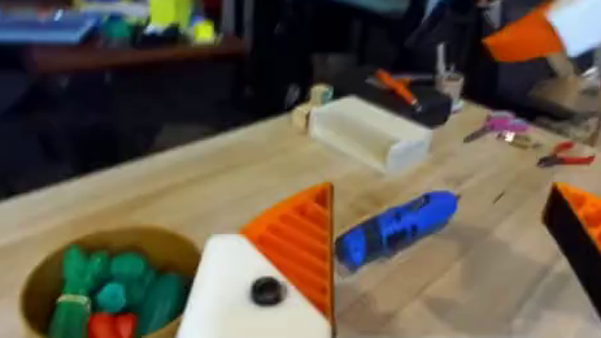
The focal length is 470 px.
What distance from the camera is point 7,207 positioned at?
0.606m

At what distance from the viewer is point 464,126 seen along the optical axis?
984mm

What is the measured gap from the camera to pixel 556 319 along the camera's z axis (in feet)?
1.725

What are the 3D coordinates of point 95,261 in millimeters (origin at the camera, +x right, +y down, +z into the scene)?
(-172, 78, 408)

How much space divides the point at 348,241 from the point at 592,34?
337 millimetres

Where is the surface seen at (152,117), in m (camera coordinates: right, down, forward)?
(-0.827, -0.287, 2.703)

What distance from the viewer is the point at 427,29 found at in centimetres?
209.5

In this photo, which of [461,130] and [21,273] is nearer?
[21,273]

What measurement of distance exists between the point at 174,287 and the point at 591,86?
2117 millimetres

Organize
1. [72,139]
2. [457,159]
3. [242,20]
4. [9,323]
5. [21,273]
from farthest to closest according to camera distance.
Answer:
[242,20] → [72,139] → [457,159] → [21,273] → [9,323]

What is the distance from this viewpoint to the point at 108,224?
0.595 m

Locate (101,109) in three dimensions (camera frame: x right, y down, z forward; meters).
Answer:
(-0.691, -0.206, 1.691)

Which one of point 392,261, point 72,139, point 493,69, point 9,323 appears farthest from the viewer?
point 493,69

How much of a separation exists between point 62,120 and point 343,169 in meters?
1.231

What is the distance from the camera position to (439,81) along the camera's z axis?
1109 mm

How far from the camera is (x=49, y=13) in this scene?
1547 mm

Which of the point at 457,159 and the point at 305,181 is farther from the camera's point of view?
the point at 457,159

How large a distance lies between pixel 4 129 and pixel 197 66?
194.7cm

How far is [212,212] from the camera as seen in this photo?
2.090 ft

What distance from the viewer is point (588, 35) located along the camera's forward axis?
288mm

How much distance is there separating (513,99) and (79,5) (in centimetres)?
166.4

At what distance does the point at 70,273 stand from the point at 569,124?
1.942 metres

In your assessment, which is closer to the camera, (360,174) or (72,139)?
(360,174)
